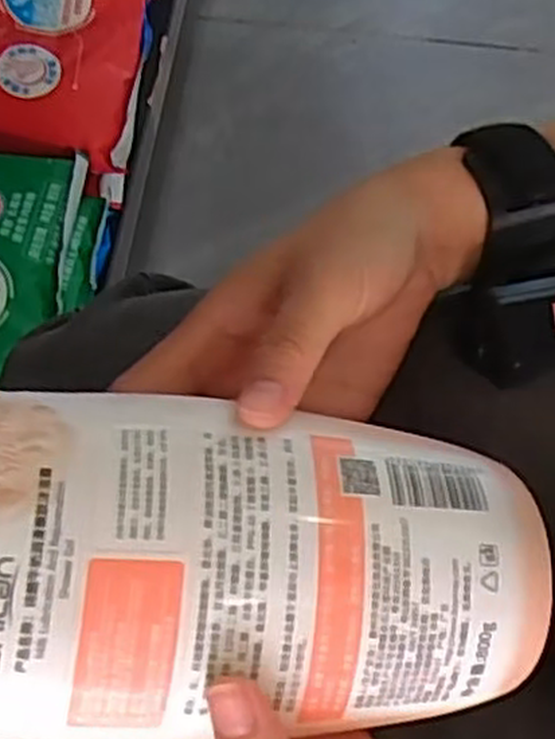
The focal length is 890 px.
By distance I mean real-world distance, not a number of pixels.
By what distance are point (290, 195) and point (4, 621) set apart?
732 millimetres

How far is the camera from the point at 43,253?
62.4 cm

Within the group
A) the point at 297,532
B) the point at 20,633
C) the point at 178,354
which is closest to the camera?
the point at 20,633

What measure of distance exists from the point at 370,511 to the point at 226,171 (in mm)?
710

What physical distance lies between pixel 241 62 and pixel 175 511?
82.1 cm

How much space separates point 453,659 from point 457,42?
2.782ft

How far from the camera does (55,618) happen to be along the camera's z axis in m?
0.220

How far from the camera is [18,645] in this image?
0.218 metres

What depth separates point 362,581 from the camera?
9.50 inches

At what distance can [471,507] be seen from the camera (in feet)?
0.847

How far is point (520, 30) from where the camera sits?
954 millimetres

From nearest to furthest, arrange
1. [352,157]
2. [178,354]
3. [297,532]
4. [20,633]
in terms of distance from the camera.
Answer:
1. [20,633]
2. [297,532]
3. [178,354]
4. [352,157]

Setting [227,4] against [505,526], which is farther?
[227,4]

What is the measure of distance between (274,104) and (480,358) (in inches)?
26.88

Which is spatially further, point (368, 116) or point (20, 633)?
point (368, 116)

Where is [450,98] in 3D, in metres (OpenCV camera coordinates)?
(0.189, -0.295, 0.947)

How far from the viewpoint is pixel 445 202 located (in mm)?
315

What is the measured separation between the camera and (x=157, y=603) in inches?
8.89

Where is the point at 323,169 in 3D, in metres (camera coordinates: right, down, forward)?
(0.048, -0.208, 0.916)

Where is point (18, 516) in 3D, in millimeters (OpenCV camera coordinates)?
(-62, 35, 220)

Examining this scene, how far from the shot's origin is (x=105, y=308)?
35.2 centimetres

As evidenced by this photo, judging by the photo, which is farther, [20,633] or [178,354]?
[178,354]

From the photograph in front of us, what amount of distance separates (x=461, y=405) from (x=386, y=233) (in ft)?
0.287
